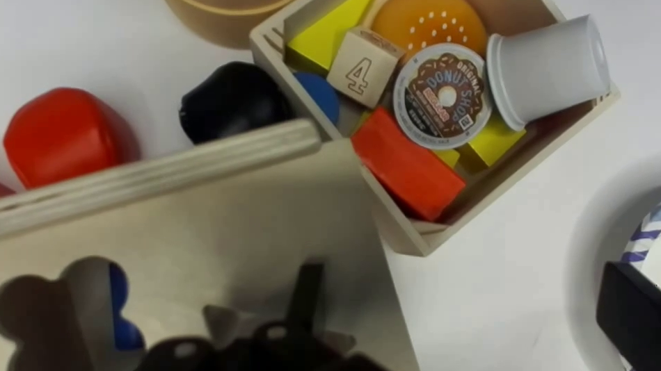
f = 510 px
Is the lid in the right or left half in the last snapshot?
Right.

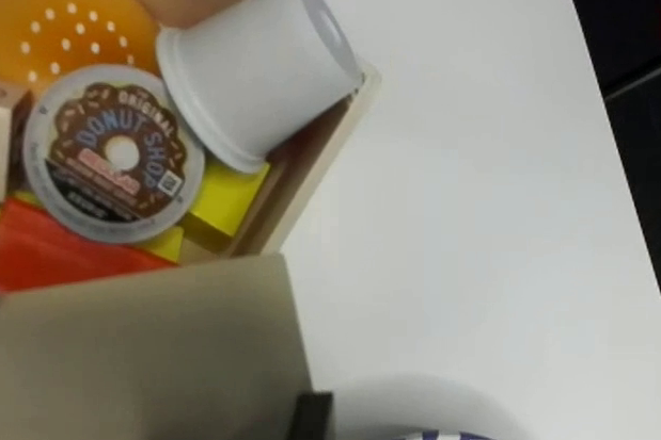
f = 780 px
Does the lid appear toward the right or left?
Left.

